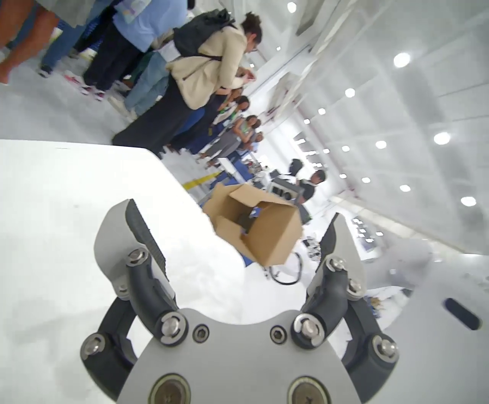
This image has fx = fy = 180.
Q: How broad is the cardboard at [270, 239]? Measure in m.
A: Approximately 0.080 meters.
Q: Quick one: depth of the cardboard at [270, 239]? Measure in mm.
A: Approximately 219 millimeters.
